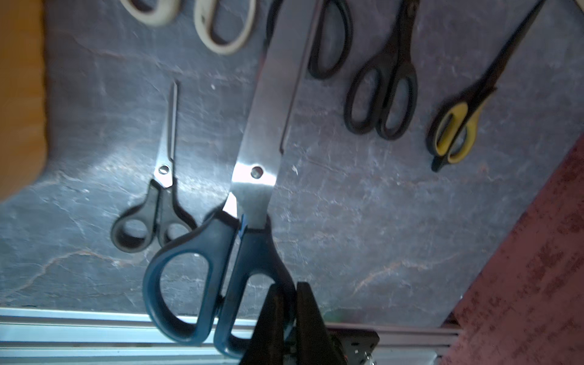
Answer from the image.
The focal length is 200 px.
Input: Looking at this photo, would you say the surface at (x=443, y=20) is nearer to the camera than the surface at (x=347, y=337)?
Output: Yes.
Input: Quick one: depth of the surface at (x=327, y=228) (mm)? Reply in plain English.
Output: The surface at (x=327, y=228) has a depth from the camera of 234 mm.
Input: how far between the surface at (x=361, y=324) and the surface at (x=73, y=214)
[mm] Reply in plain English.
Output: The distance of the surface at (x=361, y=324) from the surface at (x=73, y=214) is about 370 mm.
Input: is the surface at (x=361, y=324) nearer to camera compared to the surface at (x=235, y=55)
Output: No.
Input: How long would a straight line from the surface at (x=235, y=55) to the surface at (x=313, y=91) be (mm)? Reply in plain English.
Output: The surface at (x=235, y=55) and the surface at (x=313, y=91) sit about 68 mm from each other.
